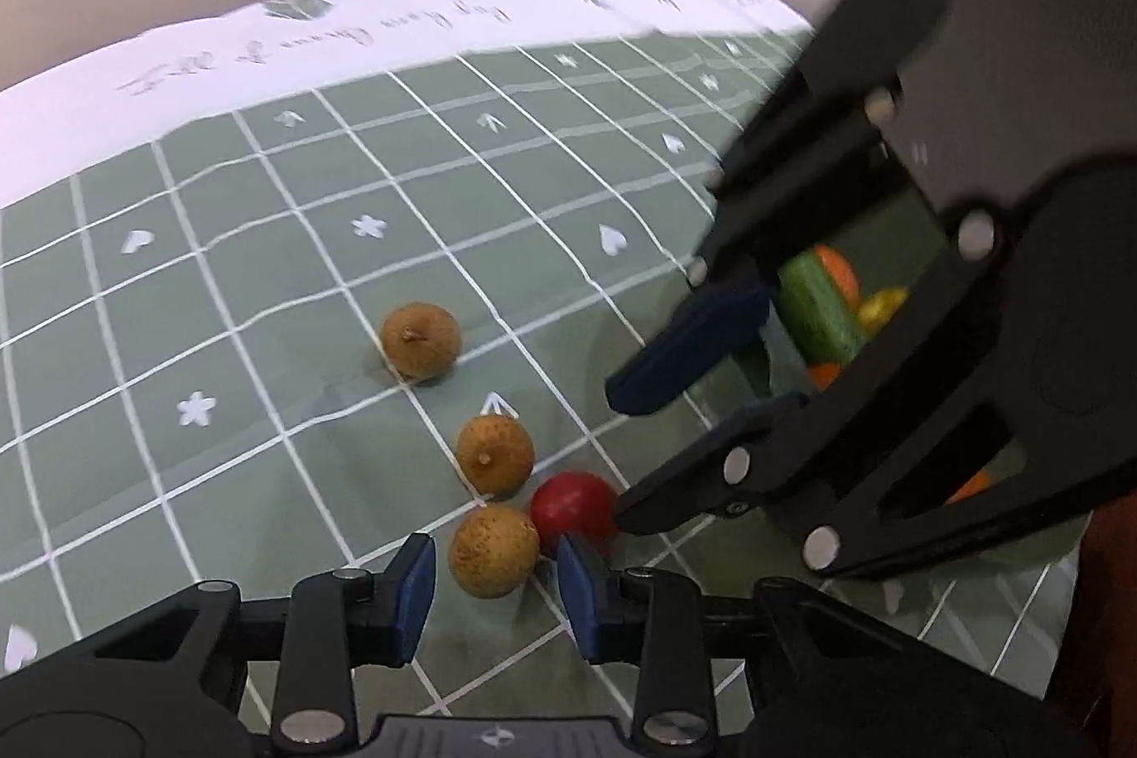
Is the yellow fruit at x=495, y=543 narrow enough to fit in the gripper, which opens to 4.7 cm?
Yes

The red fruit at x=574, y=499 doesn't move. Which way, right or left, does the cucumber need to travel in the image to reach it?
Left

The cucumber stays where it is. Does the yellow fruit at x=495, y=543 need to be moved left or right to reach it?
Right

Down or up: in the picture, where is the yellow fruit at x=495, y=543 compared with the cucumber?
Down

